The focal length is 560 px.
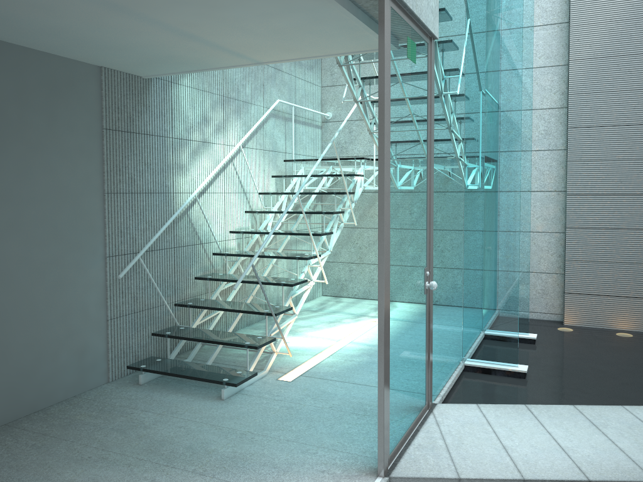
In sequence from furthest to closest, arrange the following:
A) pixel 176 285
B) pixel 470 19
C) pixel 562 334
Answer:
pixel 562 334 → pixel 176 285 → pixel 470 19

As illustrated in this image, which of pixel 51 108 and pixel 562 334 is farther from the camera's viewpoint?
pixel 562 334

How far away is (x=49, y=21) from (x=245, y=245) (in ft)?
9.05

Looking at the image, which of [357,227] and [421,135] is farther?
[357,227]

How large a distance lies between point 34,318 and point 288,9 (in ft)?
7.08

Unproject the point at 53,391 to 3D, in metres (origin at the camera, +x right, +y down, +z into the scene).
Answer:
(-1.54, 0.98, 3.19)

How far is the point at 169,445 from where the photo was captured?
105 inches

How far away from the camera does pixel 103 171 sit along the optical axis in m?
3.50

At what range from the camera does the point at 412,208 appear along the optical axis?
8.95 ft

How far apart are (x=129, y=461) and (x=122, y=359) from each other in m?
1.24

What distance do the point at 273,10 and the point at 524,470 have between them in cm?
228

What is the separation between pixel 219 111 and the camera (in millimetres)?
4608

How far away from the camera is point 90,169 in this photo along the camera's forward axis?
3.41m

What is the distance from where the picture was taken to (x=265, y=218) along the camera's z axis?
5305mm

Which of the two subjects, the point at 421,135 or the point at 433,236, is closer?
the point at 421,135

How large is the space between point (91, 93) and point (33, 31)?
716mm

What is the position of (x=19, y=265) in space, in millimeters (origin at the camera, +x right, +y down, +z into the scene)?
(-1620, 237, 2989)

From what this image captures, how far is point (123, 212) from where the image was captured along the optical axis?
144 inches

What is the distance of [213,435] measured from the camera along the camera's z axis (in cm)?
279

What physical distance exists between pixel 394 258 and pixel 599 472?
1.27 meters

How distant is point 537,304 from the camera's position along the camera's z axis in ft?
18.2

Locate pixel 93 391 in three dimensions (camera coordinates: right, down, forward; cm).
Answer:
(-139, 104, 340)

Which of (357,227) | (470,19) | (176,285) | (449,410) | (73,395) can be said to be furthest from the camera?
(357,227)
